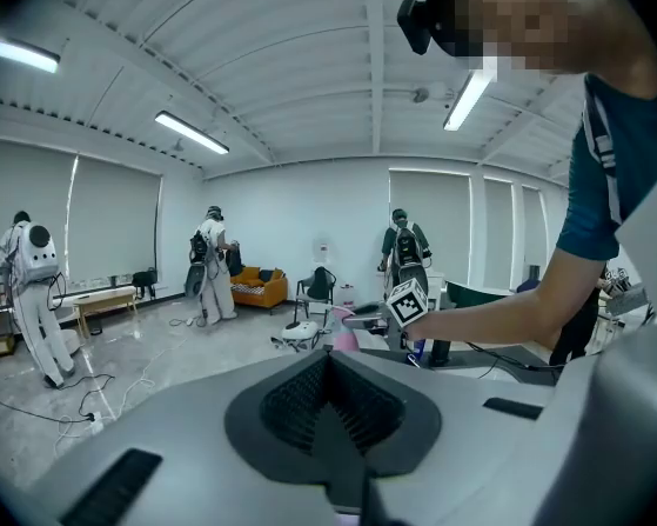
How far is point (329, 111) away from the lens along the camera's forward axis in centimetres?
203.8

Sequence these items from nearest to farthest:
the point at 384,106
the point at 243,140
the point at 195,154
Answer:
the point at 384,106 → the point at 243,140 → the point at 195,154

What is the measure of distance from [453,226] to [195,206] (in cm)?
581.1

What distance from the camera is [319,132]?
101.02 inches

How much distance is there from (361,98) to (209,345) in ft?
11.990

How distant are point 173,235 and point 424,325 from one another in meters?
4.851

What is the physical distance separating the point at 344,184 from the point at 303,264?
176.1cm

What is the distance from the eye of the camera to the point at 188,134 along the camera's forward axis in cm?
171.5

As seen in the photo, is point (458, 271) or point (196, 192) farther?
point (196, 192)

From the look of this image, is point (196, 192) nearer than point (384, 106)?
No

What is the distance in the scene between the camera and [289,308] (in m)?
3.374

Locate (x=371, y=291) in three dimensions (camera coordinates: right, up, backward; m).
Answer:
(0.816, -0.534, -3.253)

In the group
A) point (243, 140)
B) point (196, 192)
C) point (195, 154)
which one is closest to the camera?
point (243, 140)

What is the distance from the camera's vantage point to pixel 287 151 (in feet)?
10.388

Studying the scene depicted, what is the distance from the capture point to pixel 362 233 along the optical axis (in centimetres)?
322.3

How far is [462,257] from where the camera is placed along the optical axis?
290.3cm

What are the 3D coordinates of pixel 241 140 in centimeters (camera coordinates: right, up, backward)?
(-139.6, 194.5, -234.5)

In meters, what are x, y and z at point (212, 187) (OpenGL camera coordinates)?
(-2.987, 1.921, -3.901)

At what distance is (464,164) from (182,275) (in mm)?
6682

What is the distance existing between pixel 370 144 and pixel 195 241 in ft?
10.704

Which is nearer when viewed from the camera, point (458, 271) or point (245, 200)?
point (458, 271)

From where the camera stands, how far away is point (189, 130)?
1630 mm

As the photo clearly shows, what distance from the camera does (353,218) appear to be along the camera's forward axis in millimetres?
3240
